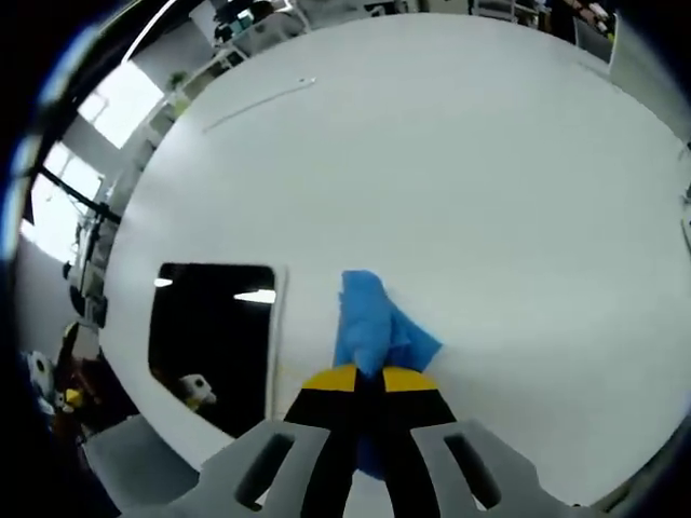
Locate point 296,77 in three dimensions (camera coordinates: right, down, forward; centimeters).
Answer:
(-11.6, -34.9, 30.8)

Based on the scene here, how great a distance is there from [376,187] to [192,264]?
208 mm

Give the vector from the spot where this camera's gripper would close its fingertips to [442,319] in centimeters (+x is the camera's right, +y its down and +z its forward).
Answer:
(4.0, -2.1, 0.2)

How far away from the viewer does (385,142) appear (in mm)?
186

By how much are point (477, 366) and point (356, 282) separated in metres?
0.090

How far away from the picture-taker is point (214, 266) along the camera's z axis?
7.49 inches

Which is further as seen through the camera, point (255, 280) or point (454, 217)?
point (255, 280)

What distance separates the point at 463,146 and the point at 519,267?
0.114m

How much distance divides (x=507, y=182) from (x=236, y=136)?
360mm

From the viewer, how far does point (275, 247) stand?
17.9 cm

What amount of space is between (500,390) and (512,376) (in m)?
0.011

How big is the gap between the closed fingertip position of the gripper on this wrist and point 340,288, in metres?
0.052

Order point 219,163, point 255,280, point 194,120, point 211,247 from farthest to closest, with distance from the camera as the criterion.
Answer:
point 194,120 → point 219,163 → point 211,247 → point 255,280

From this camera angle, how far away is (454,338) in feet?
0.408

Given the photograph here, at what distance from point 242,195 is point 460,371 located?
0.831 feet

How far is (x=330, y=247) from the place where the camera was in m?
0.165

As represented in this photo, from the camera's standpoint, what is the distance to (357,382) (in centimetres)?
8.9

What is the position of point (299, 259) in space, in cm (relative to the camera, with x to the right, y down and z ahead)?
(-4.5, -0.3, 16.9)

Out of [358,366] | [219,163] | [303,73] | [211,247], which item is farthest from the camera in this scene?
[303,73]

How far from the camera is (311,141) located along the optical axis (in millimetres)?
214

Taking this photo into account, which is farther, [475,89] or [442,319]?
[475,89]

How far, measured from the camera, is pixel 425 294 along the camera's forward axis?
138mm

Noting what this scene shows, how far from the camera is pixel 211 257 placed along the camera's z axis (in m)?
0.200

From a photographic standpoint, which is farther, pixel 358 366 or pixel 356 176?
pixel 356 176

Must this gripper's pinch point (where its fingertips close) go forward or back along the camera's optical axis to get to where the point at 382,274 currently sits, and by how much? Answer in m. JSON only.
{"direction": "forward", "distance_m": 0.021}

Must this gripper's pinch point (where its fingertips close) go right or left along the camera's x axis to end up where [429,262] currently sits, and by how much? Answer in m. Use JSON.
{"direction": "right", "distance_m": 0.035}

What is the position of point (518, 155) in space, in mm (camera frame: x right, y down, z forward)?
(142, -96, 149)
